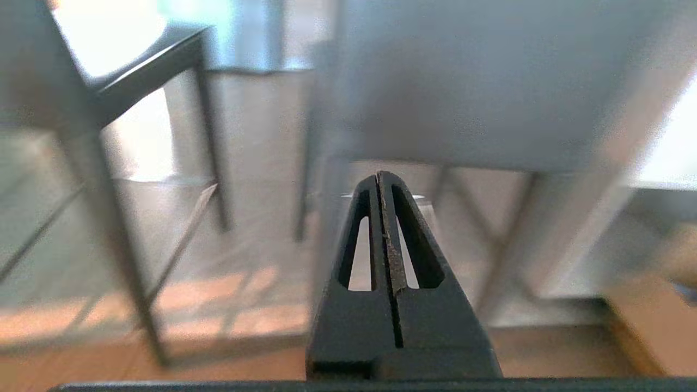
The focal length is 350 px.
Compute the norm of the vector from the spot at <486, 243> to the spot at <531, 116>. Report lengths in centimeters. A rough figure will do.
80
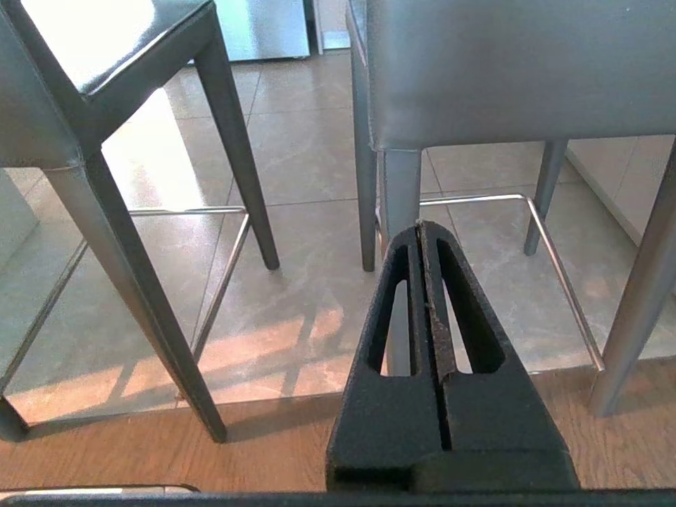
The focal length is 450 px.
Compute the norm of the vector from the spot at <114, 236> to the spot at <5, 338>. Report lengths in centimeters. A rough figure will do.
70
